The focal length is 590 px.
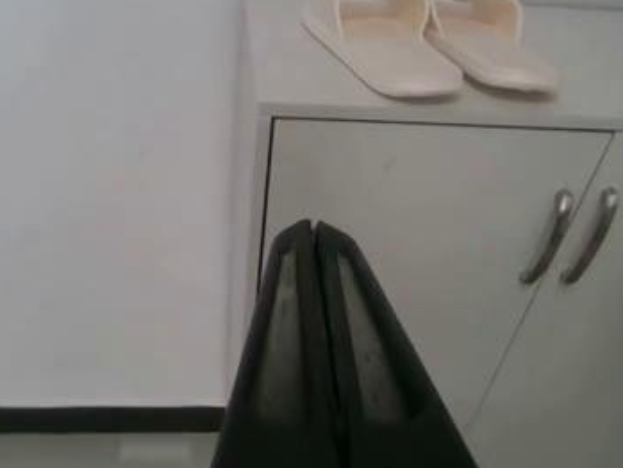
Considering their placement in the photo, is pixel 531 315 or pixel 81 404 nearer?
pixel 531 315

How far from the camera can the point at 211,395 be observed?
98.5cm

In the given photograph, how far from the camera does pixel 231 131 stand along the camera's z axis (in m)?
0.70

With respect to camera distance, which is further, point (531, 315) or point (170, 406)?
point (170, 406)

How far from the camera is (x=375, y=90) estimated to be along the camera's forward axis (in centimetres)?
42.3

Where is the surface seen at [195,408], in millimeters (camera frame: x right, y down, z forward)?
(-204, 304, 987)

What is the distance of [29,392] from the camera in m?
0.92

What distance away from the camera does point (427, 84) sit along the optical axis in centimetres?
41.4

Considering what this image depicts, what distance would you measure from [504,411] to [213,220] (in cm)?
42.9

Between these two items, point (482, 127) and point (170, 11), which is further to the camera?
point (170, 11)

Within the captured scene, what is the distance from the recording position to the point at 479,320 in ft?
1.83

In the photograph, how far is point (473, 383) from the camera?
2.026 feet

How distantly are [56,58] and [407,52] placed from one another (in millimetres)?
406

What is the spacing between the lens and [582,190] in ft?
1.59

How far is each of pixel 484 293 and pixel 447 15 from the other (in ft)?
0.81

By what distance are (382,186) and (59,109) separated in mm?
429

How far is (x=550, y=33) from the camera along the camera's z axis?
617 mm

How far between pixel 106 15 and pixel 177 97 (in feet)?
0.38

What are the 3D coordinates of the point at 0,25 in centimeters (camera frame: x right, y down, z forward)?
(-33.6, -22.5, 61.3)

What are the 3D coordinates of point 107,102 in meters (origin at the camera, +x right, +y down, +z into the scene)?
(-0.240, -0.154, 0.674)

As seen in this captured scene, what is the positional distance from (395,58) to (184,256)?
463 millimetres

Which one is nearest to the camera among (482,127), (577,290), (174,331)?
(482,127)

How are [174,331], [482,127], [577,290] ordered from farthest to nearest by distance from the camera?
[174,331] → [577,290] → [482,127]
